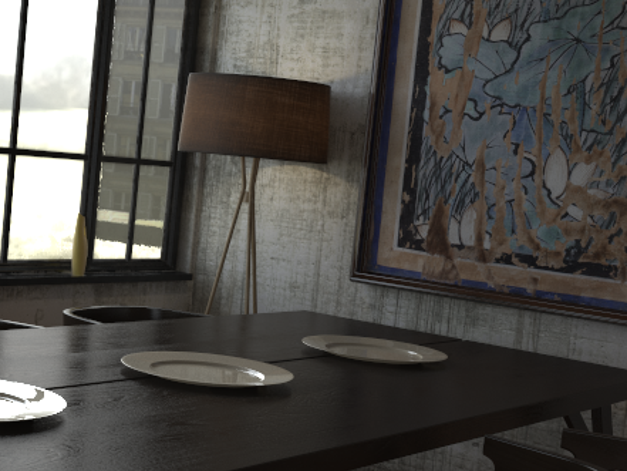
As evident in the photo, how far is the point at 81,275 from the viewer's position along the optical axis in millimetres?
6261

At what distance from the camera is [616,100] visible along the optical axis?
5.71 m

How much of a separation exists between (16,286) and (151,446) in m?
3.28

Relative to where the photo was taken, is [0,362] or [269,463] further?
[0,362]

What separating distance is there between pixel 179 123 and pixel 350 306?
1423 millimetres

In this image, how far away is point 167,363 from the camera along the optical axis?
12.9 ft

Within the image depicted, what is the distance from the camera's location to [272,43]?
679 centimetres

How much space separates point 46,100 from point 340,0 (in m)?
1.60

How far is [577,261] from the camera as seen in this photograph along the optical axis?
228 inches

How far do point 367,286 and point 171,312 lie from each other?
1369 mm

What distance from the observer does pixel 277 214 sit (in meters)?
6.76

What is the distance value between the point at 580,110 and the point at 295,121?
129cm

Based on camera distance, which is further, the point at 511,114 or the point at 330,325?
the point at 511,114

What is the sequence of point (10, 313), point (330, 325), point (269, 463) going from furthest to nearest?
point (10, 313) > point (330, 325) > point (269, 463)

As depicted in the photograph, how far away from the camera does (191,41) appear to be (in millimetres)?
6930

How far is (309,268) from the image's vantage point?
6.65m

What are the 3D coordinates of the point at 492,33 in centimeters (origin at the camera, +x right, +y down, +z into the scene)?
(82, -94, 603)

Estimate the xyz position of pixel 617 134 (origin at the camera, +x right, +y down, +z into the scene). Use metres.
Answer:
(1.31, -0.44, 5.71)

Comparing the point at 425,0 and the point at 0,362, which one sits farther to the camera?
the point at 425,0

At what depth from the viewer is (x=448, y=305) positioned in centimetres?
621

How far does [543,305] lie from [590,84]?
1.00 metres

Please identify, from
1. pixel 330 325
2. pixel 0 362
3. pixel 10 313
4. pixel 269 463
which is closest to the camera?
pixel 269 463

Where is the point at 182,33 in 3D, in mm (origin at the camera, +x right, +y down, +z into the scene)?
(-718, -1108, 6910)
